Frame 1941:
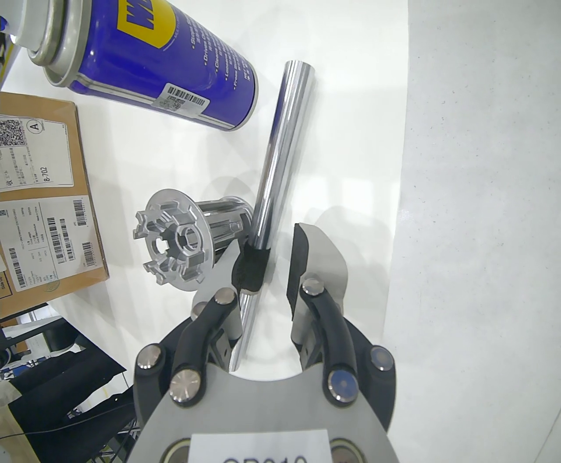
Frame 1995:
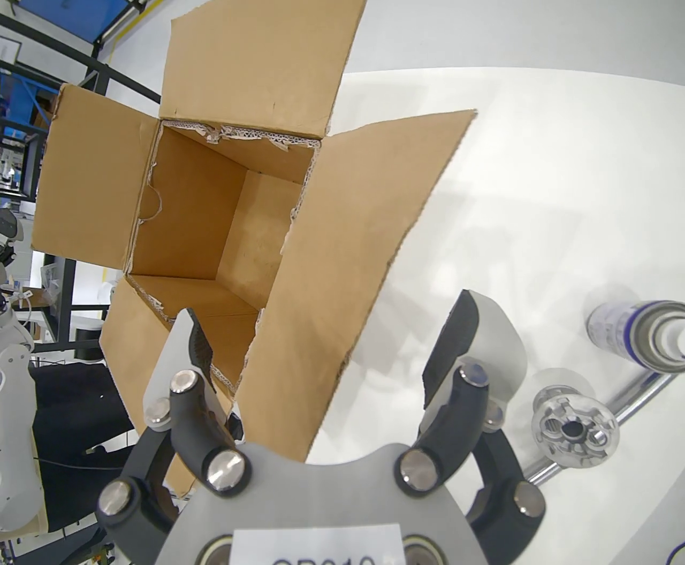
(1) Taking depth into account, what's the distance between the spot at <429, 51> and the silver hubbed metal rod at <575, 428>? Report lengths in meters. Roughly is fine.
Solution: about 1.19 metres
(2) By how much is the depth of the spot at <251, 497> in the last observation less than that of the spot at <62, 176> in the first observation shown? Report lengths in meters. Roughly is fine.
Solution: 0.19 metres
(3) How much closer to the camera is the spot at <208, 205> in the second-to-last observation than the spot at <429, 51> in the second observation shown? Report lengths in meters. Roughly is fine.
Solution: 0.73 metres
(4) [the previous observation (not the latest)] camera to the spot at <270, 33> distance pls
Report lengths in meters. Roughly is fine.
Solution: about 0.11 metres
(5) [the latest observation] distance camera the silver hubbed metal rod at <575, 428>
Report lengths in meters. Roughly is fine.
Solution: about 0.19 metres
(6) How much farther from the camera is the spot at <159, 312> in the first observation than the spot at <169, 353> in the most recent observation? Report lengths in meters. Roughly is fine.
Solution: 0.17 metres
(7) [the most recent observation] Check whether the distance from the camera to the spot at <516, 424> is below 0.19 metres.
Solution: nope
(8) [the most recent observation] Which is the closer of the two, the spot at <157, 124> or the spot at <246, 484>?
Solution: the spot at <246, 484>
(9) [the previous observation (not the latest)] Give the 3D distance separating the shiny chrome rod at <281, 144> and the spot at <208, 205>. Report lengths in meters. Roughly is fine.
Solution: about 0.06 metres
